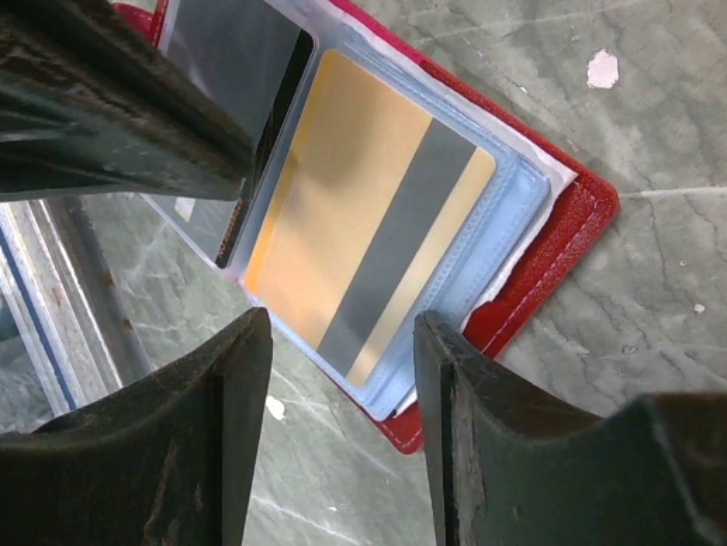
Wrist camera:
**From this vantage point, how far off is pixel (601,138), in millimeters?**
~121mm.

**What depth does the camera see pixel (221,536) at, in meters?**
~0.10m.

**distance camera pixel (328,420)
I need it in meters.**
~0.20m.

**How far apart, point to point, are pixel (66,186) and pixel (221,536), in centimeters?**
~9cm.

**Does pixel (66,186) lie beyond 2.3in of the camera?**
Yes.

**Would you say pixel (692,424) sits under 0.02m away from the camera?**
No.

